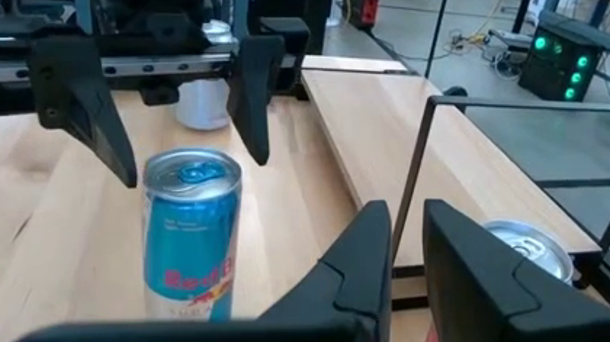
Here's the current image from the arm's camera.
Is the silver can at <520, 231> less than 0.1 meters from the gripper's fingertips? no
